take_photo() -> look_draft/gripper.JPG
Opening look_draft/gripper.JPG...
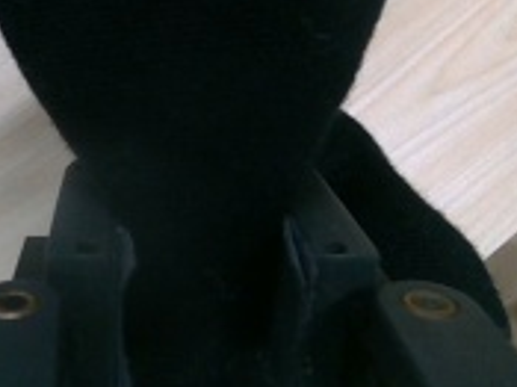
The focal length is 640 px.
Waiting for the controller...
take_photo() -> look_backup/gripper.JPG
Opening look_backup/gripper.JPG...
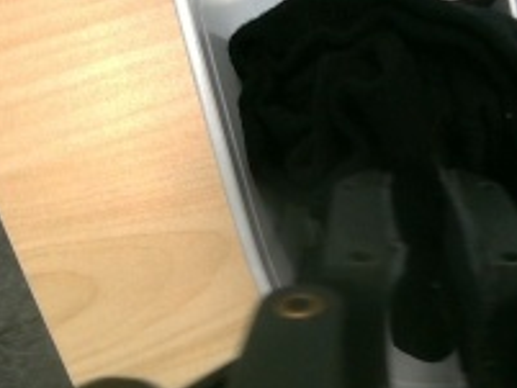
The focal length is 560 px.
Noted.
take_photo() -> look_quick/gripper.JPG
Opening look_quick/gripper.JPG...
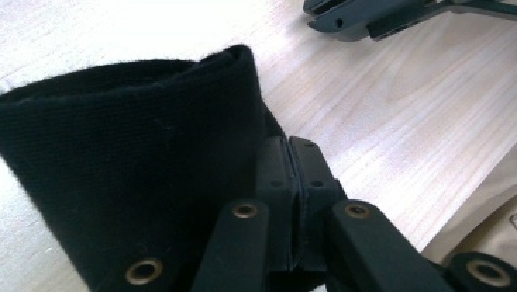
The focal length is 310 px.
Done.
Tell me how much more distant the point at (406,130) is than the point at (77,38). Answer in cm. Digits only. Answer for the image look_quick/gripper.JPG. 4.4
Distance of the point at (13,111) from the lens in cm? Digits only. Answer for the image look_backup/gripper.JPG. 19.4
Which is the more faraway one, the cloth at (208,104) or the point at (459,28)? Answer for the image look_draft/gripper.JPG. point at (459,28)
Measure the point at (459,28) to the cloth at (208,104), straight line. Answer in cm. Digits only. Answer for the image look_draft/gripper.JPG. 20.3
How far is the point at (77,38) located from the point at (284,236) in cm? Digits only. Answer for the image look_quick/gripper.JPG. 9.2
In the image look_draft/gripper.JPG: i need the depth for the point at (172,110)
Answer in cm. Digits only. 7.5
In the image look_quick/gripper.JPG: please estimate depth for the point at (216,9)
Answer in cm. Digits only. 11.4
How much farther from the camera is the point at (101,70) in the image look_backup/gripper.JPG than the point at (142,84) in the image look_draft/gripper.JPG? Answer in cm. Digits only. 11.4
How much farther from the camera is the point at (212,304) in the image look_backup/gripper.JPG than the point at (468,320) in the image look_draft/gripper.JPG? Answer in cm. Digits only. 12.2
